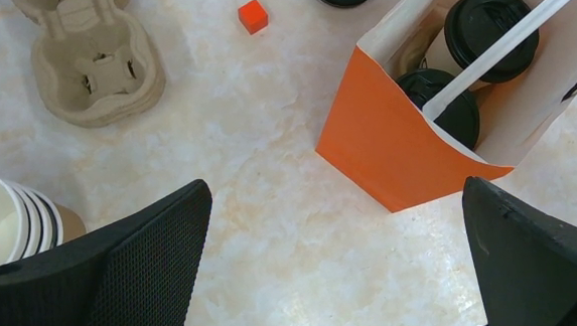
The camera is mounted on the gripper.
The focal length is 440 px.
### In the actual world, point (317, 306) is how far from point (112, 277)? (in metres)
0.397

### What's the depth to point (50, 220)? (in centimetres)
36.3

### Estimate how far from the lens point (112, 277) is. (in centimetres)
9.0

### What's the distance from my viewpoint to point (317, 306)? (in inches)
18.1

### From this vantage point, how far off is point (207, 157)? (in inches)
19.1

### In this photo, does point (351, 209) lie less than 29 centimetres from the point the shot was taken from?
no

